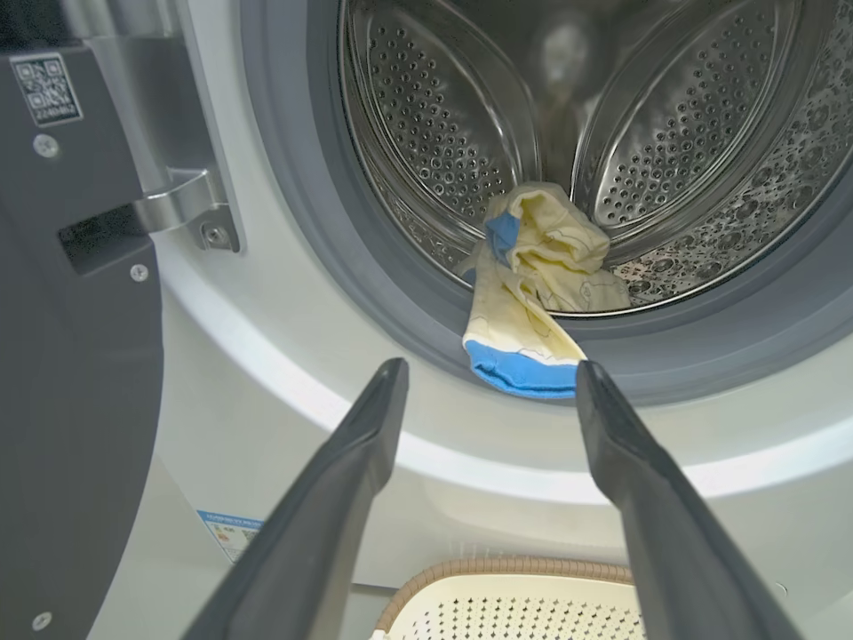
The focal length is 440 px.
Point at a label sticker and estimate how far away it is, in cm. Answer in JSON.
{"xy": [39, 69], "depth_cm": 12.9}
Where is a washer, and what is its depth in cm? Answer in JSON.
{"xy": [836, 385], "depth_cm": 25.5}
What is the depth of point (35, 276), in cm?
14.2
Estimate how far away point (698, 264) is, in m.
0.483
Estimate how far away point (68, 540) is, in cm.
17.3
